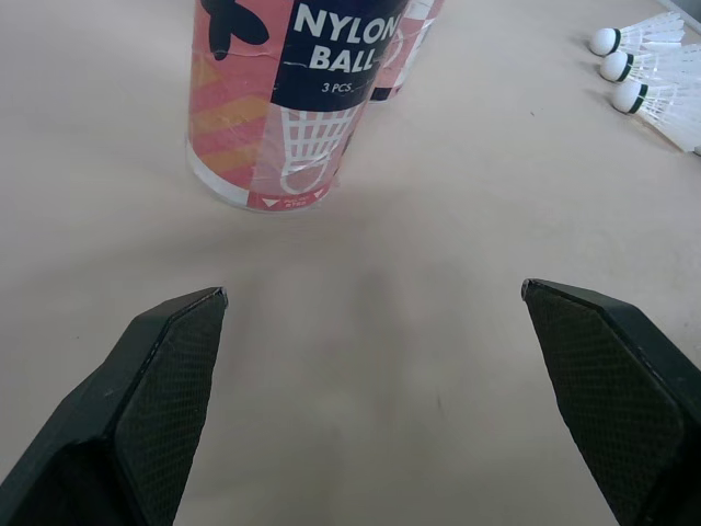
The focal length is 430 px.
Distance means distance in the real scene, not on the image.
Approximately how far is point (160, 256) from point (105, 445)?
108 millimetres

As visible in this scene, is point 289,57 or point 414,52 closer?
point 289,57

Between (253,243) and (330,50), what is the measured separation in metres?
0.078

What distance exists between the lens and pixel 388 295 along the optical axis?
17.6 centimetres

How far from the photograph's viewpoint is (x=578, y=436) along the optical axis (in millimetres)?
81

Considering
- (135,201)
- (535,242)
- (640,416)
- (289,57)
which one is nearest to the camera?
(640,416)

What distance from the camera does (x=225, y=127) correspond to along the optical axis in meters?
0.155

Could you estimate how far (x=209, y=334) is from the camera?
9.2 cm

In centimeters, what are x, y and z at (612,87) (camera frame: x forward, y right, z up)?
(40.8, 24.7, 16.3)

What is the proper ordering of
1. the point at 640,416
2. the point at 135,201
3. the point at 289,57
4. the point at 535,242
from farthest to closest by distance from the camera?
the point at 535,242 → the point at 135,201 → the point at 289,57 → the point at 640,416

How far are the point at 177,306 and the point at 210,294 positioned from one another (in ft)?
0.036

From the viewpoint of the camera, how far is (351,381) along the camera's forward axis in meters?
0.148

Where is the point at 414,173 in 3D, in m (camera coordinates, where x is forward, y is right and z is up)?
(0.232, 0.033, 0.045)

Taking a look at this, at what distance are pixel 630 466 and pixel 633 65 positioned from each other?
0.462 metres

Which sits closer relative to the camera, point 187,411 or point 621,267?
point 187,411

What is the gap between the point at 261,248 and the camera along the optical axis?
0.561 feet

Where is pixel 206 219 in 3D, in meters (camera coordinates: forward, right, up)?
(0.171, -0.058, 0.015)

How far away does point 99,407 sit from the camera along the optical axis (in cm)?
5.9

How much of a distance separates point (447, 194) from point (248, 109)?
122 millimetres

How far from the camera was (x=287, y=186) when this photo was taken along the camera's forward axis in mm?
176

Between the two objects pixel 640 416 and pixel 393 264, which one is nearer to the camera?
pixel 640 416

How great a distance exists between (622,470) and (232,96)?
5.63 inches

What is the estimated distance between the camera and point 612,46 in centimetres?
42.2
